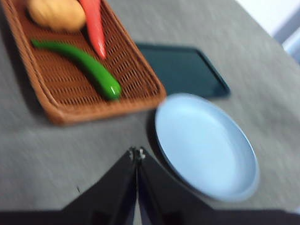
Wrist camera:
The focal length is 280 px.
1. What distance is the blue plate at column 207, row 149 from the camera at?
495 millimeters.
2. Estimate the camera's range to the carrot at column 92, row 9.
481 millimeters.
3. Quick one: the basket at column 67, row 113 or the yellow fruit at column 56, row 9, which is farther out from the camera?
The yellow fruit.
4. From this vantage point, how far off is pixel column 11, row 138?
334 millimeters.
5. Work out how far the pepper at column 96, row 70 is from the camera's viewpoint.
417 millimeters.
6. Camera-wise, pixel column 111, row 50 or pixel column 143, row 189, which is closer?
Pixel column 143, row 189.
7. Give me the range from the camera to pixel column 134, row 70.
459 millimeters.
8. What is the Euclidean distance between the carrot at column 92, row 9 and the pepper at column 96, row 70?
135 millimeters.
